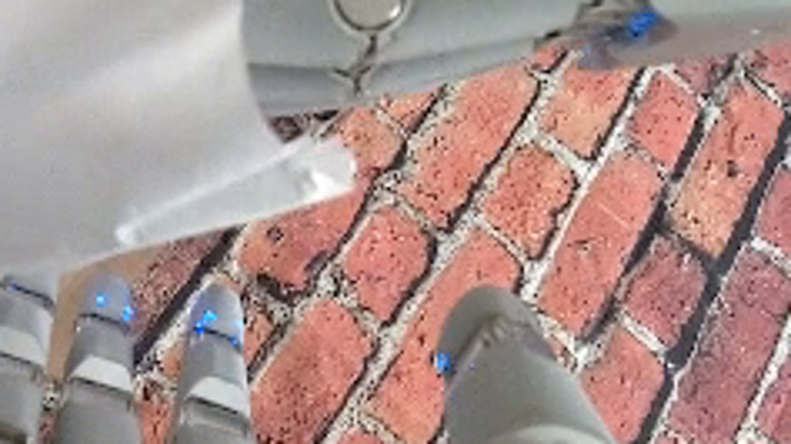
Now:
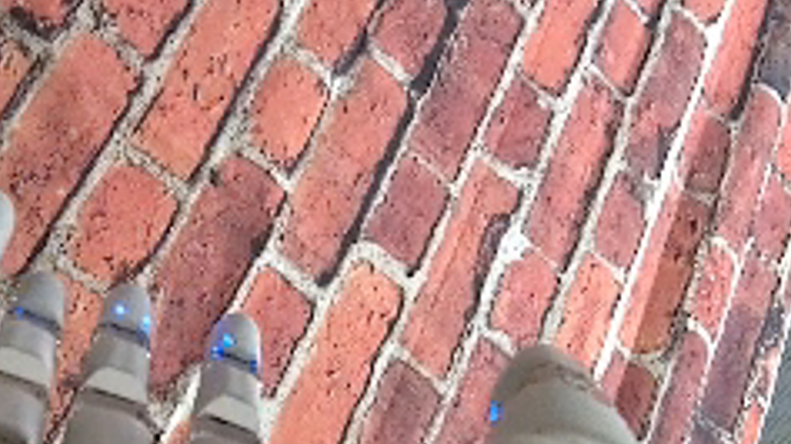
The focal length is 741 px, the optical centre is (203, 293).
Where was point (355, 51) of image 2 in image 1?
[602, 319]
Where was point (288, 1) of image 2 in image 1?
[529, 267]
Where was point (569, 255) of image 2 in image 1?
out of view
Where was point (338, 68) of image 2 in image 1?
[584, 337]
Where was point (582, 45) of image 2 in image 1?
out of view
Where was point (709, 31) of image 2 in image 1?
out of view
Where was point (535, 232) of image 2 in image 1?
out of view
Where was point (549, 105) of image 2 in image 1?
out of view
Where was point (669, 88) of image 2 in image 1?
out of view
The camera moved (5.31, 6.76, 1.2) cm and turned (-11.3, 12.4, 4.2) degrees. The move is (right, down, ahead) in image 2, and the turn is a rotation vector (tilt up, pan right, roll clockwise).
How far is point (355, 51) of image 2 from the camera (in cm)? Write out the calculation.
In image 1: (602, 319)
Lens distortion: small, but non-square pixels can throw off triangulation
Depth by eye ≈ 63.2 cm
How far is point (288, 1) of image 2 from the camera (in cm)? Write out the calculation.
In image 1: (529, 267)
Lens distortion: small, but non-square pixels can throw off triangulation
Depth by eye ≈ 61.5 cm
